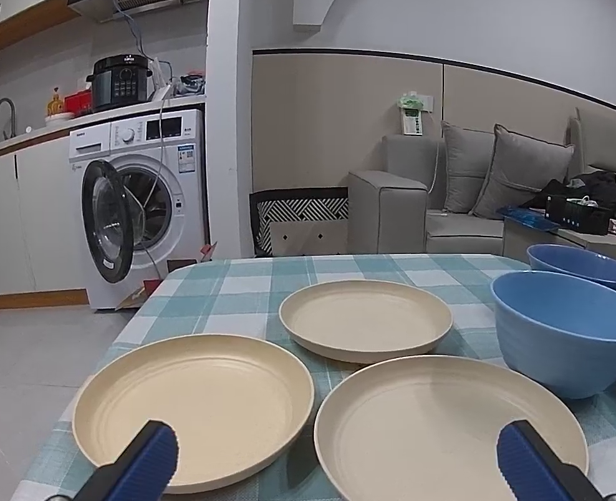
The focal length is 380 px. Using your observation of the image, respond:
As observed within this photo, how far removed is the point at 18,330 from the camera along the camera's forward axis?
1.434 metres

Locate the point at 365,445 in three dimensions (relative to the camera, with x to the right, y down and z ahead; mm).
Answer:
(39, 133, 236)

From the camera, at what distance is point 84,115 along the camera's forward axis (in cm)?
158.0

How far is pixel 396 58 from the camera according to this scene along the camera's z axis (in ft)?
6.246

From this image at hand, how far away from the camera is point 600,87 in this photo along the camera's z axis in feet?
6.249

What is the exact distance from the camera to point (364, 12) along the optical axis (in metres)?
1.857

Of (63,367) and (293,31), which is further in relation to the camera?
(293,31)

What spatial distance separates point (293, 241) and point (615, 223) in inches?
63.15

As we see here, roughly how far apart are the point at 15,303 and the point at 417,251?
2.089 meters

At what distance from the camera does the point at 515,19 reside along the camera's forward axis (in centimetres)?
182.9

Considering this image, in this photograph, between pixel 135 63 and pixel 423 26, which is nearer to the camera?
pixel 135 63

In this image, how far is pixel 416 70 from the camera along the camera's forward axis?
1.918 m

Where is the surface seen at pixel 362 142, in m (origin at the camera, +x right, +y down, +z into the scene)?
(0.286, -0.594, 2.018)

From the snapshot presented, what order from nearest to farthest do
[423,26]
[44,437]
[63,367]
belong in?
[44,437], [63,367], [423,26]

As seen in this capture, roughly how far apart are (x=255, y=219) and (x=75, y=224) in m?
0.939

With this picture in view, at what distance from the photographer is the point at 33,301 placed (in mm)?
1674

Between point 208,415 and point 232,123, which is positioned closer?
point 208,415

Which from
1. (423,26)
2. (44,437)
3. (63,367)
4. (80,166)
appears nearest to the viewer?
(44,437)

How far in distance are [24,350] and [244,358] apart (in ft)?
4.870

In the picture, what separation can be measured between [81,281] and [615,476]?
200.3cm

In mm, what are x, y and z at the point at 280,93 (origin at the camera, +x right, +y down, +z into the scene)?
(-159, -850, 1948)

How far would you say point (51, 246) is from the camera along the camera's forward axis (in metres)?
1.601

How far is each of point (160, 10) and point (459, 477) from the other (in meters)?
2.456
